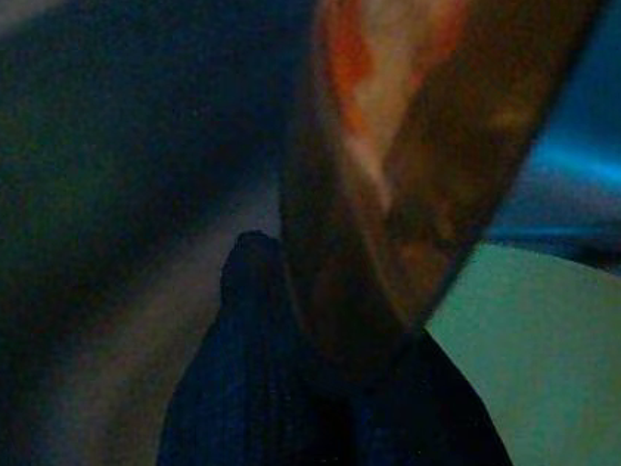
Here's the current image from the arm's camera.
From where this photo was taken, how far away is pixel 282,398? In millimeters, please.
64
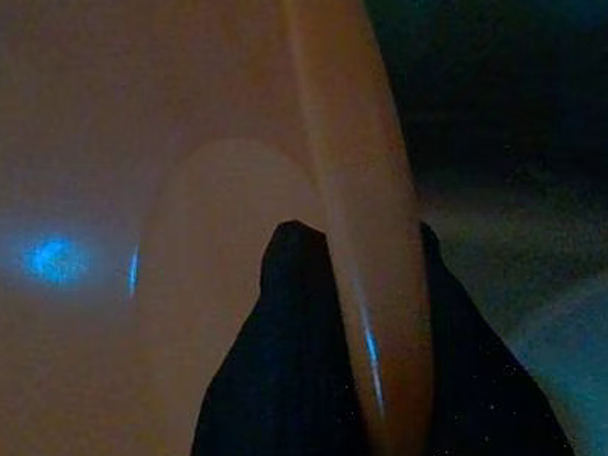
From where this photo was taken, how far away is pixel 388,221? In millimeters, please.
64
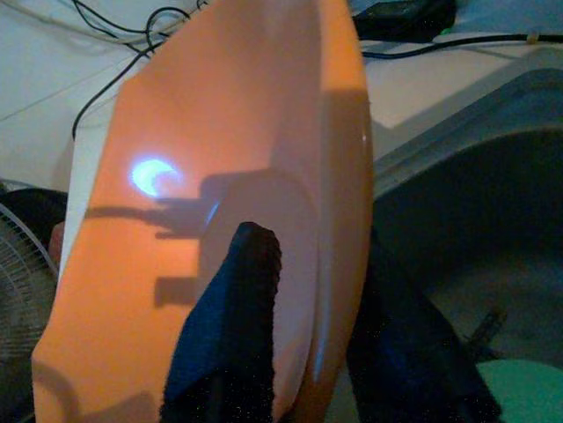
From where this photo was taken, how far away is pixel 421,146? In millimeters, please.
307
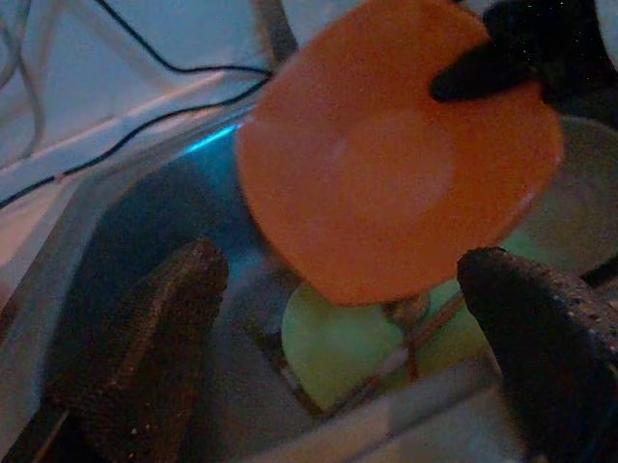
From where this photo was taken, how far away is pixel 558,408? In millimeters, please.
66
